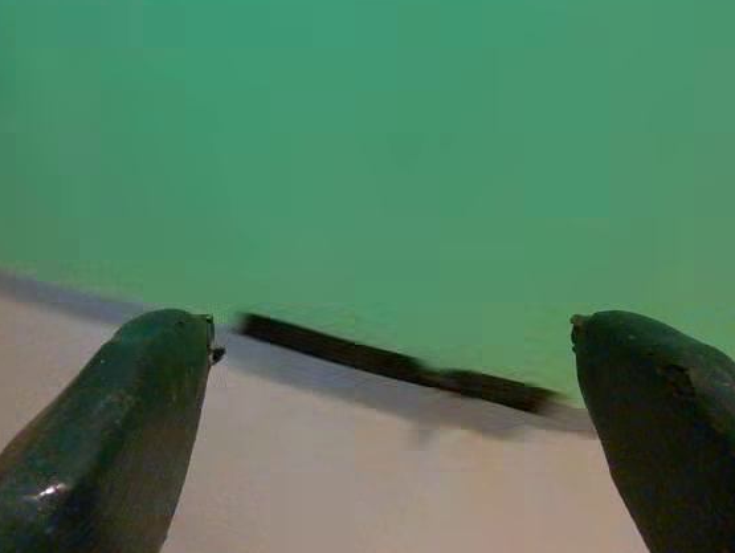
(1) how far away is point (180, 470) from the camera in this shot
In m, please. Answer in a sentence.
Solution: It's about 0.085m away.
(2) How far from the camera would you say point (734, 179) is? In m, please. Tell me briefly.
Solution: Looks like 0.188m.
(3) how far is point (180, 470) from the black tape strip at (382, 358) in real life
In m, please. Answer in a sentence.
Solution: They're about 0.191m apart.
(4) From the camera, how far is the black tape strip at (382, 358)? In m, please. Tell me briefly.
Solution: 0.272m or so.
